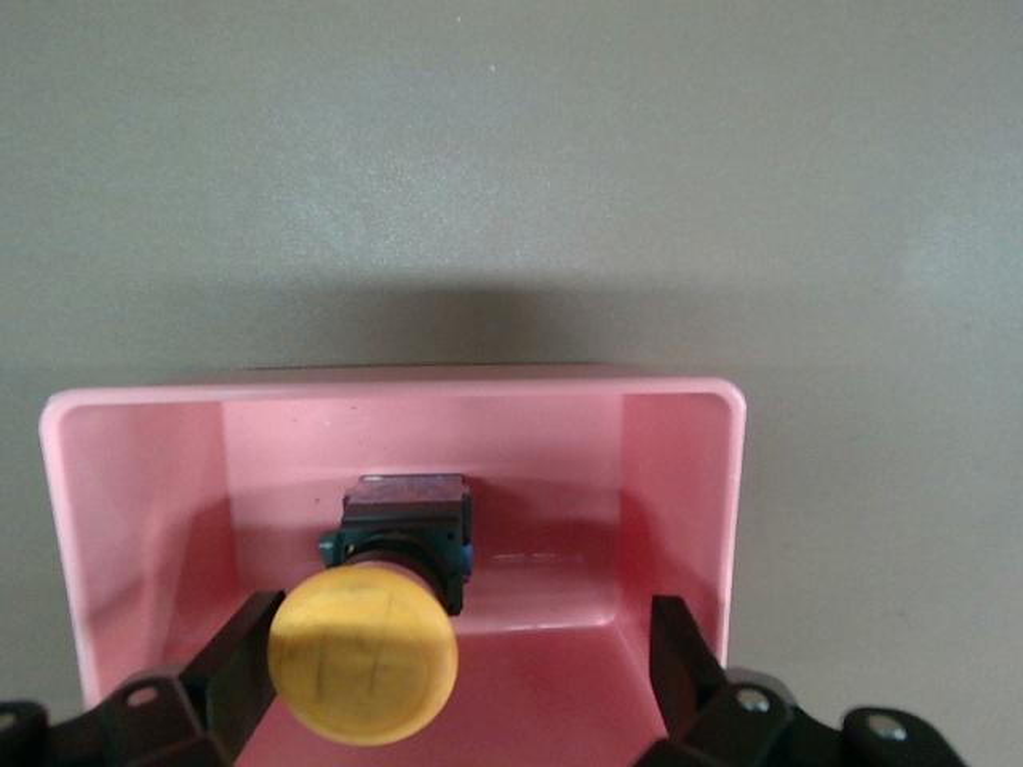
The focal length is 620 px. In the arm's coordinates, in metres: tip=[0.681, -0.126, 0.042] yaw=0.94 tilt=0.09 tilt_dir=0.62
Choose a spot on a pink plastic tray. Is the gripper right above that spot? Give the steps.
Pink plastic tray: at (197, 491)
Where the gripper would land: (470, 545)
Error right in the picture: about -0.076 m
Error up in the picture: about 0.030 m
Picture right, in the arm's axes = (cos(yaw), sin(yaw)) = (cos(0.94), sin(0.94)) = (0.590, 0.808)
Picture up, in the arm's axes = (-sin(yaw), cos(yaw)) = (-0.808, 0.590)
Move = error right * picture right + error up * picture up = -0.076 * (0.590, 0.808) + 0.030 * (-0.808, 0.590) = (-0.069, -0.044) m
Goal = tip + move = (0.681, -0.126) + (-0.069, -0.044) = (0.612, -0.170) m
Distance to move = sqrt((-0.069)^2 + (-0.044)^2) = 0.082 m
Lined up (within 0.02 m)? 0.082 >= 0.02, so no
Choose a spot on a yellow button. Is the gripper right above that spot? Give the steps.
Yellow button: at (363, 651)
Where the gripper would land: (470, 545)
Error right in the picture: about -0.022 m
Error up in the picture: about 0.015 m, ignoring height (the point only appears below the landing spot because of the viewpoint)
Picture right, in the arm's axes = (cos(yaw), sin(yaw)) = (cos(0.94), sin(0.94)) = (0.590, 0.808)
Picture up, in the arm's axes = (-sin(yaw), cos(yaw)) = (-0.808, 0.590)
Move = error right * picture right + error up * picture up = -0.022 * (0.590, 0.808) + 0.015 * (-0.808, 0.590) = (-0.025, -0.009) m
Goal = tip + move = (0.681, -0.126) + (-0.025, -0.009) = (0.656, -0.135) m
Distance to move = sqrt((-0.025)^2 + (-0.009)^2) = 0.027 m
Lined up (within 0.02 m)? 0.027 >= 0.02, so no
